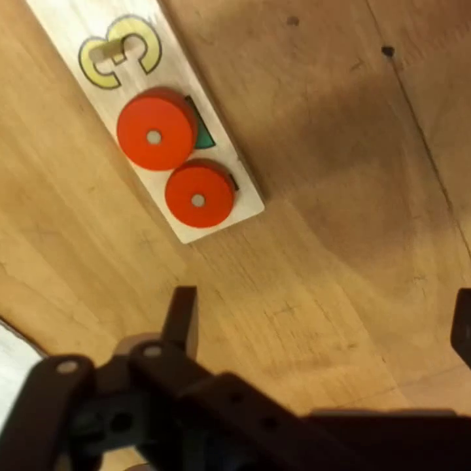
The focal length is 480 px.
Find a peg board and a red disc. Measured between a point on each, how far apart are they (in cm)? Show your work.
Peg board: at (111, 34), depth ~ 22.1 cm
Red disc: at (157, 120), depth ~ 21.8 cm
Offset across the image ~ 4.5 cm
Depth offset = 22.1 - 21.8 = 0.3 cm
Straight-line distance = sqrt(offset across the image**2 + depth offset**2) = sqrt(4.5**2 + 0.3**2) = 4.5 cm
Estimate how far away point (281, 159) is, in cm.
25.7
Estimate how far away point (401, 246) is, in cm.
27.8
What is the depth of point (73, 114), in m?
0.252
